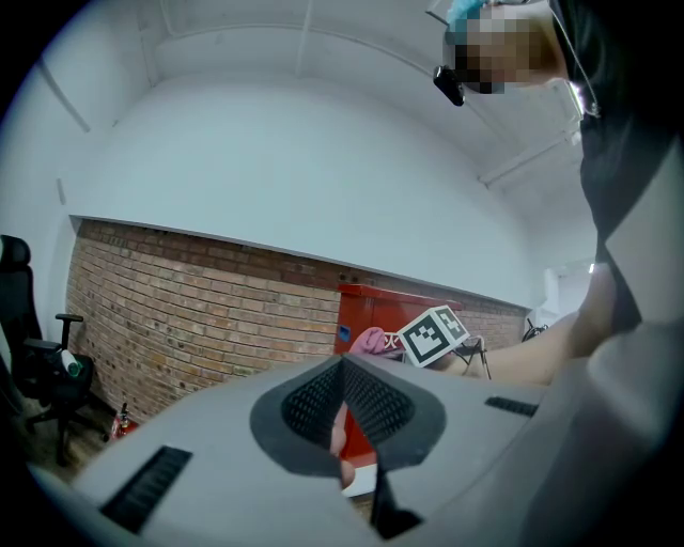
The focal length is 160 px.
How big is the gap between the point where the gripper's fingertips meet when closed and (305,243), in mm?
684

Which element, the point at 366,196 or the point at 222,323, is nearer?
the point at 222,323

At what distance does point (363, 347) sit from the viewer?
278mm

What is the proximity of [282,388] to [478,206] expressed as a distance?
198.7 cm

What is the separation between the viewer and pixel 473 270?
1.10 meters

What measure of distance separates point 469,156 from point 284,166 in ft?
7.20

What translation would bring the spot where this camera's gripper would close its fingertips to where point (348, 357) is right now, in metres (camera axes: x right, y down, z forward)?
(-0.003, 0.003, -0.008)

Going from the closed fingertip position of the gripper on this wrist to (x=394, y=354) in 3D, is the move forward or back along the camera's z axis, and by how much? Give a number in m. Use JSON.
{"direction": "forward", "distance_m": 0.135}

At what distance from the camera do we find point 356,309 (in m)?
0.38

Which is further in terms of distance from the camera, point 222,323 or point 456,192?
point 456,192

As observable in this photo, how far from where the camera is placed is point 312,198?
0.77m

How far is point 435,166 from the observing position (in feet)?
3.73

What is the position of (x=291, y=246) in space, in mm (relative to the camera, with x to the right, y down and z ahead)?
(-234, -128, 719)

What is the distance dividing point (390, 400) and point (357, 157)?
45.24 inches

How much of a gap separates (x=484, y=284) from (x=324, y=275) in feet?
4.47

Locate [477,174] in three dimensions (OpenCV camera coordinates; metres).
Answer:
(1.607, -1.185, 1.408)

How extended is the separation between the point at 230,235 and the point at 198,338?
54.3cm

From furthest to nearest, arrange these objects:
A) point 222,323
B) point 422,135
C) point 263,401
point 422,135, point 222,323, point 263,401

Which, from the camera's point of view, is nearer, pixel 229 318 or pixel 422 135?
pixel 229 318

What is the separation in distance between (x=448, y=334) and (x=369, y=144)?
4.044ft

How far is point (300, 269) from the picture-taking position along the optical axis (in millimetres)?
828

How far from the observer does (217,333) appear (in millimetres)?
658

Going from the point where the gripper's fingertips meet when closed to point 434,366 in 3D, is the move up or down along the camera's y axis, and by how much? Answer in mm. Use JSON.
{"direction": "down", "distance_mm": 83}

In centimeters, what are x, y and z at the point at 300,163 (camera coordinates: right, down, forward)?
(-22.6, -60.5, 77.4)

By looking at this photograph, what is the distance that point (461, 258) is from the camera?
1063 millimetres

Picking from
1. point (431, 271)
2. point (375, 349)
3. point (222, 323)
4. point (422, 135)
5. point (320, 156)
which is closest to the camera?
point (375, 349)

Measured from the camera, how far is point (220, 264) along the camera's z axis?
2.316 feet
